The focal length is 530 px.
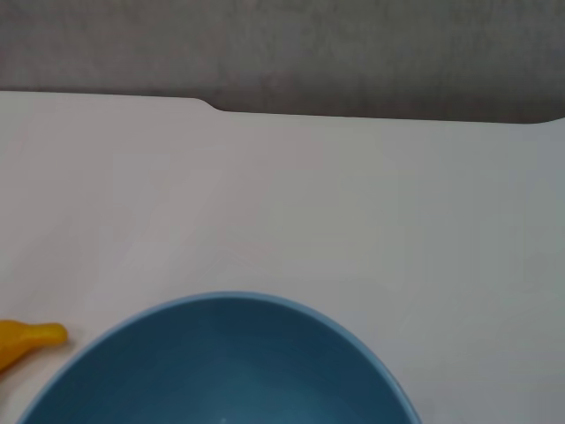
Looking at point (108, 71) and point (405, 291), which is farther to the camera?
point (108, 71)

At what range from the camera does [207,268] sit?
405 mm

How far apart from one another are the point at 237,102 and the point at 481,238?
1.073 feet

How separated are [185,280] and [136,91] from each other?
340 mm

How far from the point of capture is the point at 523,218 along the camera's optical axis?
377 millimetres

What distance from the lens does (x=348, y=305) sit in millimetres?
352

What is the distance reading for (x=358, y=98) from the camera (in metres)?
0.532

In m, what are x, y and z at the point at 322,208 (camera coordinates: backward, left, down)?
(-0.429, -0.028, -0.004)

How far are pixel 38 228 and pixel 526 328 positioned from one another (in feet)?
1.340

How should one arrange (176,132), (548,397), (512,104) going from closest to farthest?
(548,397) → (512,104) → (176,132)

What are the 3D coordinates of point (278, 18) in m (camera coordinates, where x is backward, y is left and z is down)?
(-0.507, 0.009, -0.184)

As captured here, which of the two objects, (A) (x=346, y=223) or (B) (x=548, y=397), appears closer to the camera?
(B) (x=548, y=397)

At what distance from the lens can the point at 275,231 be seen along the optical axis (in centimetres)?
41.9

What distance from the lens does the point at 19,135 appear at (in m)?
0.638

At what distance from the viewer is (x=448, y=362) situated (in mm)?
308

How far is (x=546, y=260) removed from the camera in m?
0.347

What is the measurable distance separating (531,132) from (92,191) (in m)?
0.397

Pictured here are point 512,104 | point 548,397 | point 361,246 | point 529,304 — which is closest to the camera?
point 548,397

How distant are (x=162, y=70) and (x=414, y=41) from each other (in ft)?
0.951

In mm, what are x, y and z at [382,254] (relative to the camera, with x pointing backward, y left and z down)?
(-379, -67, 29)

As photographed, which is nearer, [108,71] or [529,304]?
[529,304]

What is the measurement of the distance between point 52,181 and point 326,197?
0.290 meters

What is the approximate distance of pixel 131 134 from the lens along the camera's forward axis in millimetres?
583
